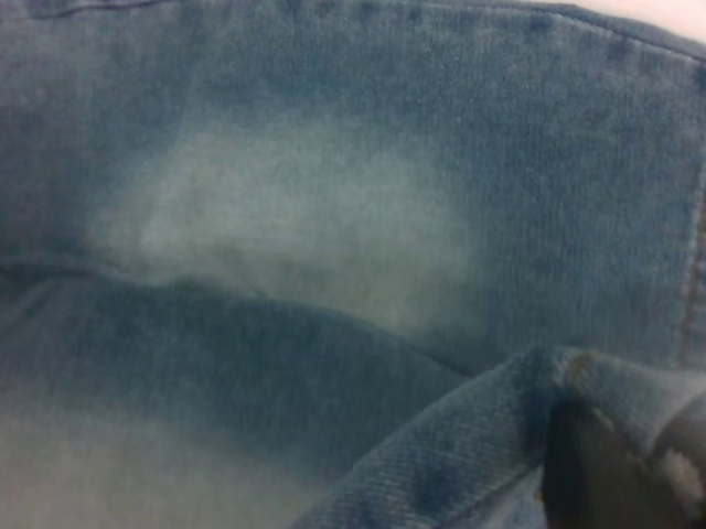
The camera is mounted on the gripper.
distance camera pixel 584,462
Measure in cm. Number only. 10.1
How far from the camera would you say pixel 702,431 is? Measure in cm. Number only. 10.8
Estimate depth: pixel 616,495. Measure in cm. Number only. 9.1
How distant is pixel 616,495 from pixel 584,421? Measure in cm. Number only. 2.3
